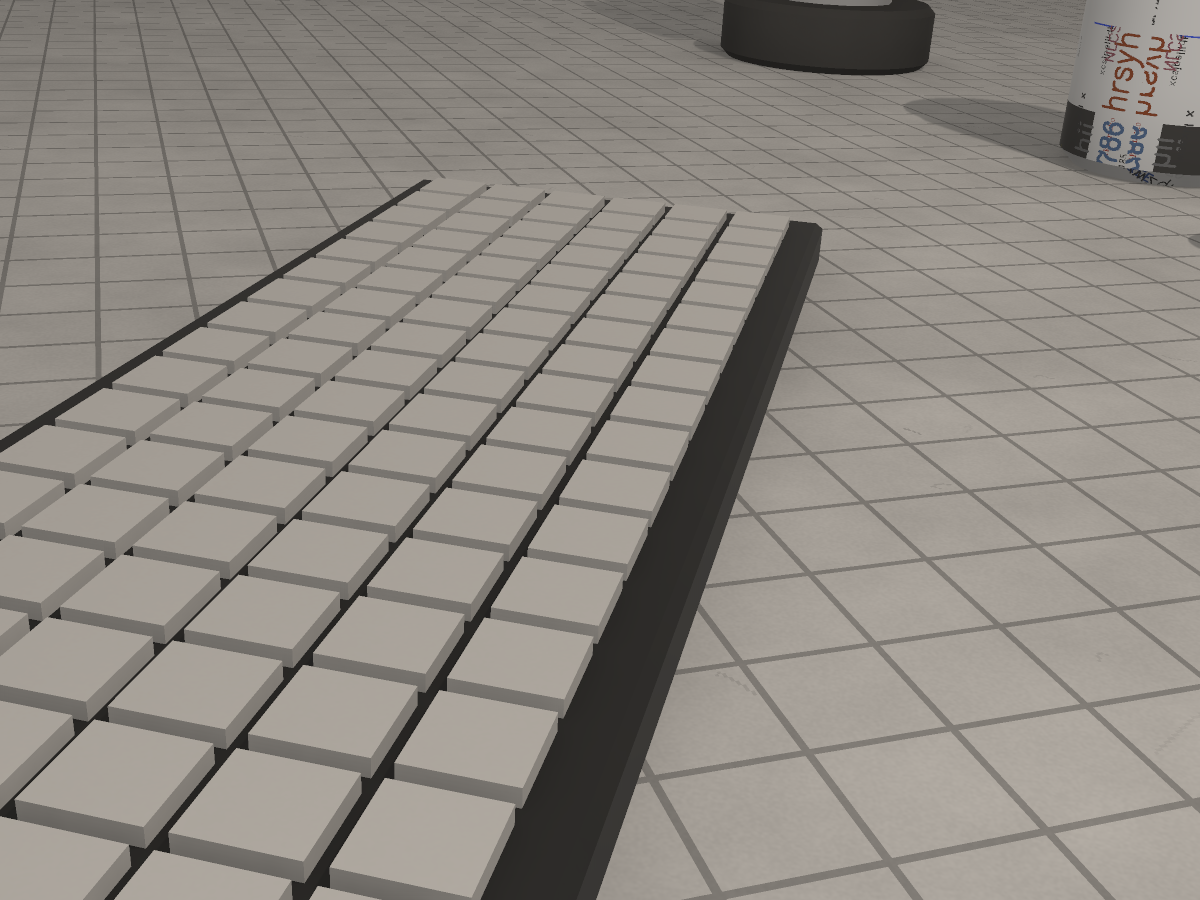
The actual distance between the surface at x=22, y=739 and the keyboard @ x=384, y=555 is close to 2.6 in.
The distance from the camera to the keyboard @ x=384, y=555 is 8.6 in.
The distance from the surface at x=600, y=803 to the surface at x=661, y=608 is 1.8 in.
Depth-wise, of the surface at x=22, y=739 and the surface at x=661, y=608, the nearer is the surface at x=22, y=739.
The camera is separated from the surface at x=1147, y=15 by 21.1 in.
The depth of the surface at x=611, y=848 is 6.8 in.
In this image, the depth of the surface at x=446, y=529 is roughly 8.7 in.
